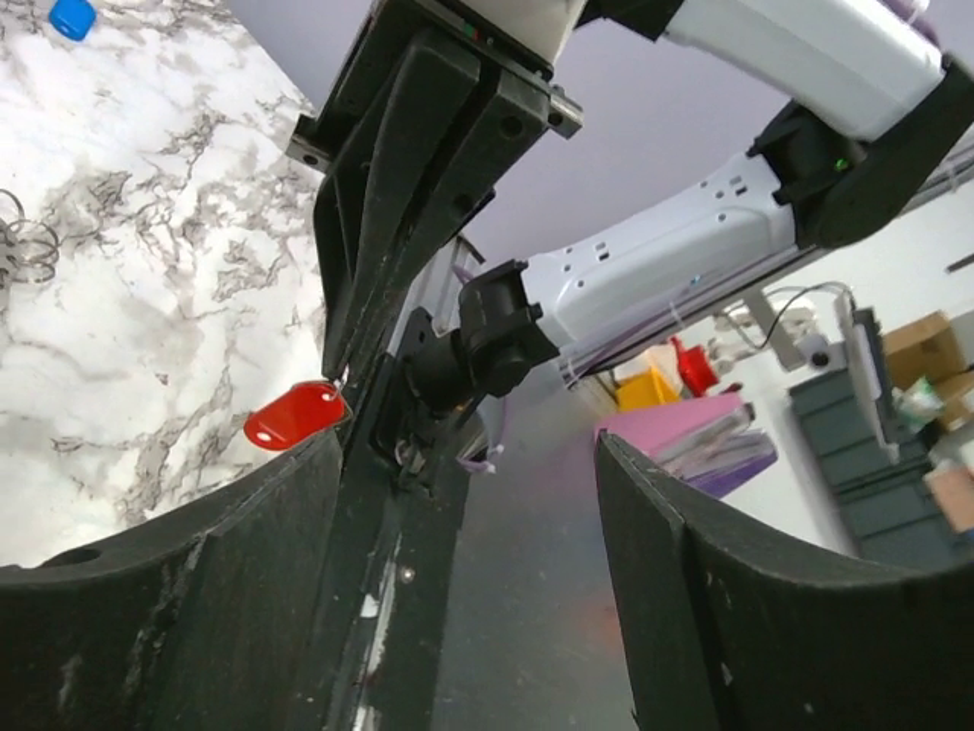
Operator: From the tips of the fingers, how far forward along the approach axis is the red key at (297, 414), in cm?
Robot: Roughly 5.7 centimeters
Operator: Which direction and how far sideways to align the fingertips with the red key at (297, 414), in cm?
Robot: Left 7.0 centimeters
